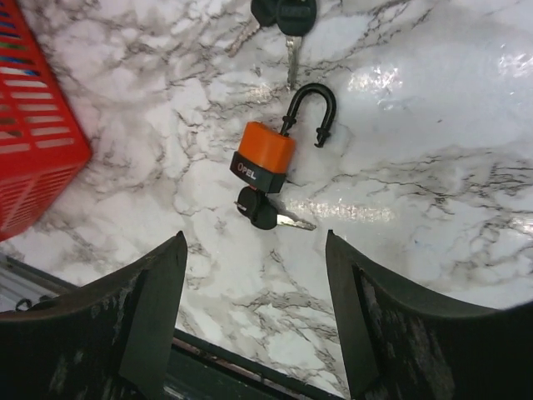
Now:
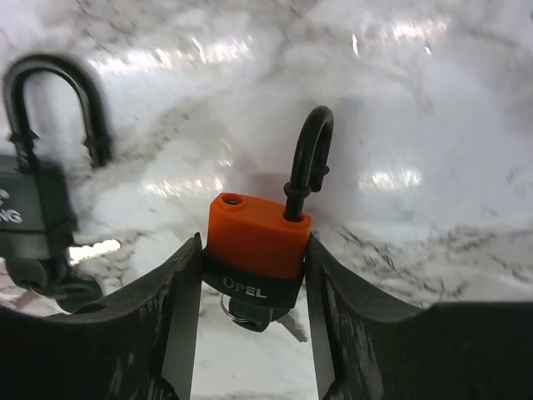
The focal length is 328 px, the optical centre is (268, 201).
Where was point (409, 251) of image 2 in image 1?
out of view
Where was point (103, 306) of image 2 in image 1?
on the gripper
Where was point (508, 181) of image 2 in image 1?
out of view
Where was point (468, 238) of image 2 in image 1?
out of view
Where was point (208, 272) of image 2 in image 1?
on the gripper
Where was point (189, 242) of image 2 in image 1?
on the gripper
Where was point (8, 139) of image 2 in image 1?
out of view
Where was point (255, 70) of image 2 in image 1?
out of view
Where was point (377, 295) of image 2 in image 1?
on the gripper
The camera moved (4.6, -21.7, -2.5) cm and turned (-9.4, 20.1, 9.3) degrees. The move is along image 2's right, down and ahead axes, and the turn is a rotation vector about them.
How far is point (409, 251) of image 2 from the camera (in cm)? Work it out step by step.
Match in image 1: out of view, so can't triangulate
Estimated depth ~ 16.7 cm
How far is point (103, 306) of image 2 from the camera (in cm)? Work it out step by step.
Match in image 1: it moves with the camera, so can't triangulate
Estimated depth ~ 7.5 cm
